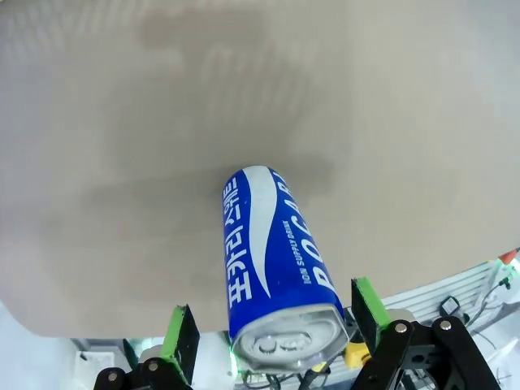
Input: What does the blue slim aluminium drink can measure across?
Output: Maybe 4.7 centimetres.
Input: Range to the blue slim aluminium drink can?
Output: About 10.7 centimetres.
